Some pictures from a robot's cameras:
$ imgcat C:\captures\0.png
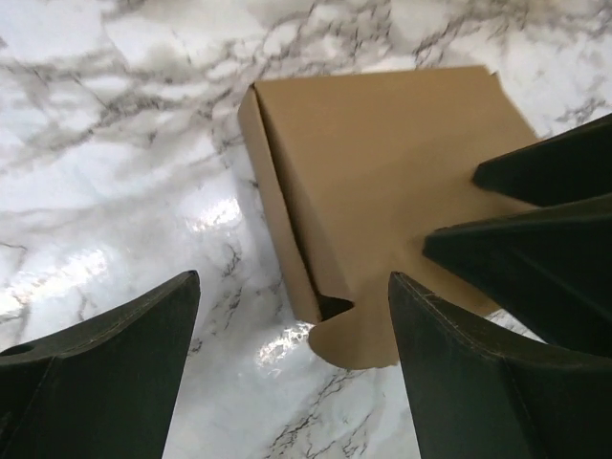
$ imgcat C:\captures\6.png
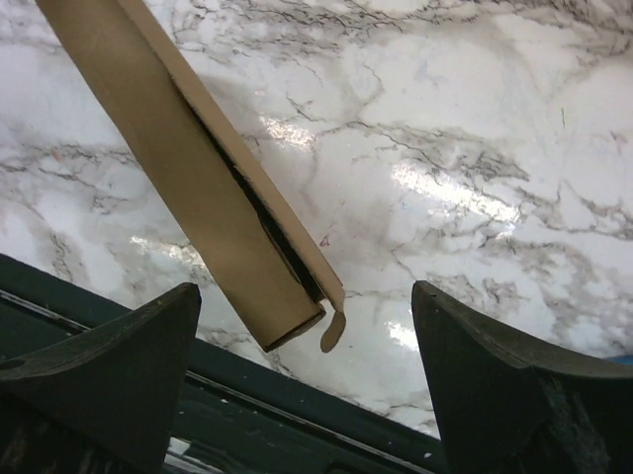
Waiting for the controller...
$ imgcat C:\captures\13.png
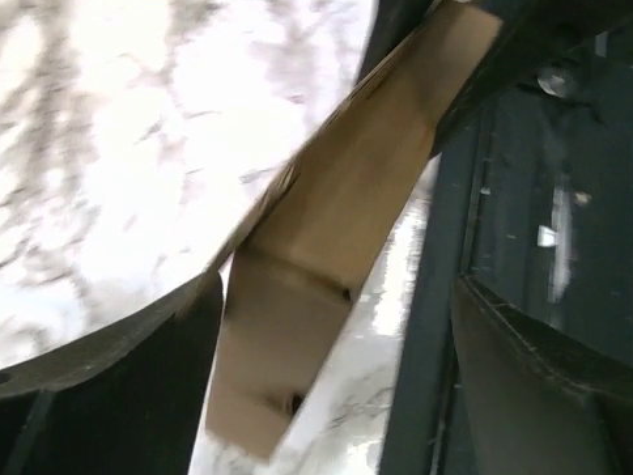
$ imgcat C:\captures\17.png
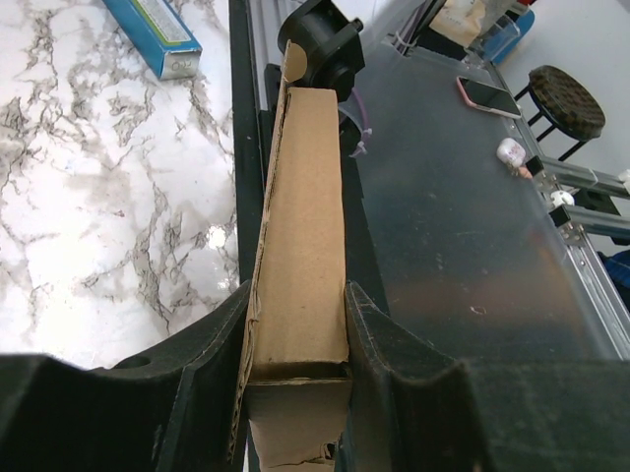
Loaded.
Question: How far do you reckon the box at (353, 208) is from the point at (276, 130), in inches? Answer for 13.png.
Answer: It's about 8.7 inches.

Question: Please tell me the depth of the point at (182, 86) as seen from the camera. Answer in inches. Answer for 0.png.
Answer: About 8.6 inches.

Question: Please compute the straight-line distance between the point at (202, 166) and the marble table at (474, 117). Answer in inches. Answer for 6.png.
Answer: About 8.1 inches.

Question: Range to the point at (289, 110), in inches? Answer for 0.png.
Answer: Depth: 7.9 inches.

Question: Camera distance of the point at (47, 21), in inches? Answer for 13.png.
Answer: Maybe 14.0 inches.

